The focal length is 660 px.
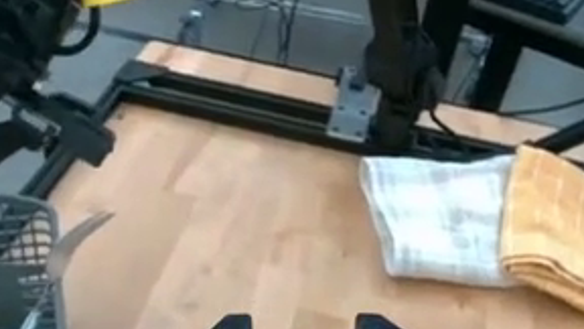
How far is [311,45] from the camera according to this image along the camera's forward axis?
2.852m

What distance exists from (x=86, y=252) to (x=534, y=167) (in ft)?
1.700

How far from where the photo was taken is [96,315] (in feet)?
1.954

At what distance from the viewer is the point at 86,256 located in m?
0.655

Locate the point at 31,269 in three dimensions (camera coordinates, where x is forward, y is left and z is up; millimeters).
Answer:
(473, 194, -78)

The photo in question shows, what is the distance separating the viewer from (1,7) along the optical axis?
1.288ft

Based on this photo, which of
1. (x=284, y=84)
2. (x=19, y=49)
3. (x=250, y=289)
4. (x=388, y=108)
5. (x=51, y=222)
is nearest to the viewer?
(x=19, y=49)

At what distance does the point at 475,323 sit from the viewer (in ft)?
2.176

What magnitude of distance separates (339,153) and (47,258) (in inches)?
18.50

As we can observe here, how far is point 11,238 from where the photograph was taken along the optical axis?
0.537 meters

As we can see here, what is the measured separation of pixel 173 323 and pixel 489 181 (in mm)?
407

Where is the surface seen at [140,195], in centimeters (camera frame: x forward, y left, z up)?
(74.5, 17.4, -3.7)

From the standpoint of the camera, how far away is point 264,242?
712 millimetres

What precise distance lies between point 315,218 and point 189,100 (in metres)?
0.262

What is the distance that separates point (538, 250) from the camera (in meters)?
0.694

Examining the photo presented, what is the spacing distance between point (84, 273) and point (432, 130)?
1.660ft

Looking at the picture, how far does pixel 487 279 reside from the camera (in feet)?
2.293

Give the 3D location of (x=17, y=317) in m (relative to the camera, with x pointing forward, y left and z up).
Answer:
(0.470, 0.206, -0.114)

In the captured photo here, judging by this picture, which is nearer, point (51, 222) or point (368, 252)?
point (51, 222)

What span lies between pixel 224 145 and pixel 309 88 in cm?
18.8

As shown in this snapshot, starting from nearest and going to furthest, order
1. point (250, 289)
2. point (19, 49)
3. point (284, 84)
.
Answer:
point (19, 49)
point (250, 289)
point (284, 84)

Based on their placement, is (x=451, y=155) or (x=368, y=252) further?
(x=451, y=155)
